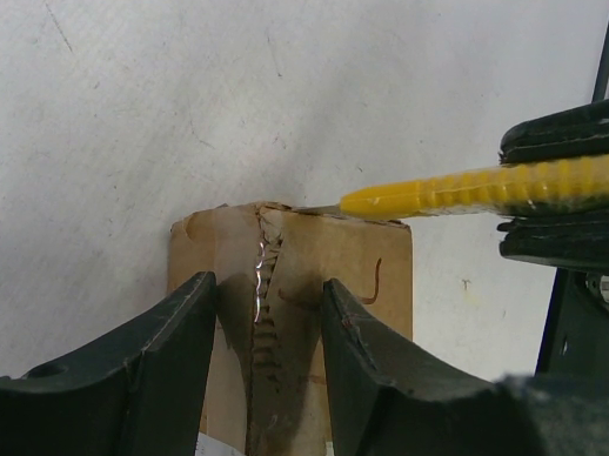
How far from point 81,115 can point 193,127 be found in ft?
0.15

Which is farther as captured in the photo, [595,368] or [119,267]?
[595,368]

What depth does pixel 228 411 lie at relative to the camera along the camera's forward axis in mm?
141

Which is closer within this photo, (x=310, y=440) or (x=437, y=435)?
(x=437, y=435)

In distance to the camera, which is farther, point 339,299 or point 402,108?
point 402,108

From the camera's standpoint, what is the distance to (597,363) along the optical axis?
1.368 feet

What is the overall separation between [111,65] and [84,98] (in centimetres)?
1.9

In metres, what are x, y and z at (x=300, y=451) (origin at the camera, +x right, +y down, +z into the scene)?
(-0.001, 0.069, 0.141)

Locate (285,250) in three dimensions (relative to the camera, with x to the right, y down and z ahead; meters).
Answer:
(-0.006, 0.007, 0.143)

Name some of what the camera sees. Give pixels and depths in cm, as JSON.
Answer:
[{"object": "knife", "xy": [461, 190], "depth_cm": 10.9}]

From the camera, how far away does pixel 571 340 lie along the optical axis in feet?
1.29

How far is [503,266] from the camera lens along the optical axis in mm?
341

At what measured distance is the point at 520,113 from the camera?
14.58 inches

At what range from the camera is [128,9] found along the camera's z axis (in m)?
0.19

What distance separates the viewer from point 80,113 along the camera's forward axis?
17.6 centimetres

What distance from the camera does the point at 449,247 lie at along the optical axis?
0.30 meters

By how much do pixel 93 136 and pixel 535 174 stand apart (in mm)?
155

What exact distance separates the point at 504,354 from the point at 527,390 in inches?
13.23
